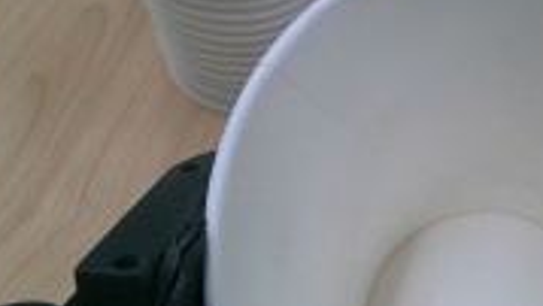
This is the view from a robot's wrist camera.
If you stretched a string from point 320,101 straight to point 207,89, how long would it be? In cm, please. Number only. 17.8
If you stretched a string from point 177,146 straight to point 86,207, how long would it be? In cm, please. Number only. 3.9
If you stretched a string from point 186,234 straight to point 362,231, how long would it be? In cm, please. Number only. 4.1
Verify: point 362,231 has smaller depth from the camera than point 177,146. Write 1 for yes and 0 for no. 1
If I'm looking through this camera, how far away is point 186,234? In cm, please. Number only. 7.8
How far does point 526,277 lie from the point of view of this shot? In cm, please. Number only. 11.7
